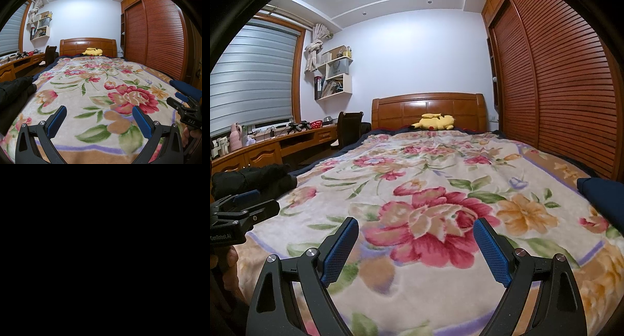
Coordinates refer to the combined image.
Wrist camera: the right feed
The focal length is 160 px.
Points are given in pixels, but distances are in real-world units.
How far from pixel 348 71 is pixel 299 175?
1.670 m

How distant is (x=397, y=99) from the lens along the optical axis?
5.011ft

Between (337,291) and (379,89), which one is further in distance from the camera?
(379,89)

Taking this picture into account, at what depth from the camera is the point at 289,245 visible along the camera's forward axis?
6.55 inches

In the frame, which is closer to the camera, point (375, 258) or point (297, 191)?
point (375, 258)

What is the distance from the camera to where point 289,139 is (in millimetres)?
1138

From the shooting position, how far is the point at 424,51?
1.438m

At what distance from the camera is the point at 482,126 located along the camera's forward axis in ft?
4.887

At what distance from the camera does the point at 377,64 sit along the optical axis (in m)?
1.506

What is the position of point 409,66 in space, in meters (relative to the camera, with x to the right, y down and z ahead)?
(-0.070, -1.212, 1.505)

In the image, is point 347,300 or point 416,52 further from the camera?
point 416,52

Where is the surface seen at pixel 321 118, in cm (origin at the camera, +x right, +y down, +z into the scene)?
(-119.9, -73.9, 172.9)

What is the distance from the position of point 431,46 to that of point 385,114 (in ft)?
3.260

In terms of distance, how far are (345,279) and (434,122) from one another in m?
1.380

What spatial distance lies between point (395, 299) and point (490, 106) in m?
1.860

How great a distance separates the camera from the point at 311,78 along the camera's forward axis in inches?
56.55

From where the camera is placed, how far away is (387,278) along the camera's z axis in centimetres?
13.5

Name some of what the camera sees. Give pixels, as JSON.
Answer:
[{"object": "folded navy-blue garment", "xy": [603, 196]}]
